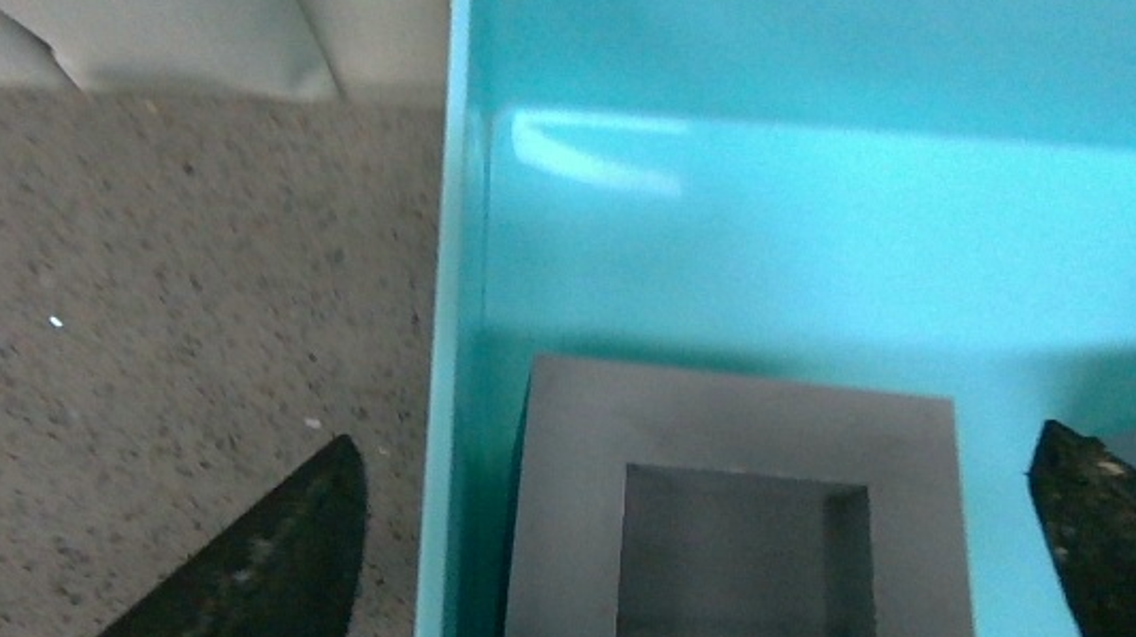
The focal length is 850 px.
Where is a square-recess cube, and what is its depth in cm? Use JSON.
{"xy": [740, 623], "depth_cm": 16.2}
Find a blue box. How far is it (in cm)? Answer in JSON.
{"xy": [802, 120], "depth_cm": 29.4}
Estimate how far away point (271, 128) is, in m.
0.273
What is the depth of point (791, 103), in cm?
28.5
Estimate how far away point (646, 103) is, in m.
0.280
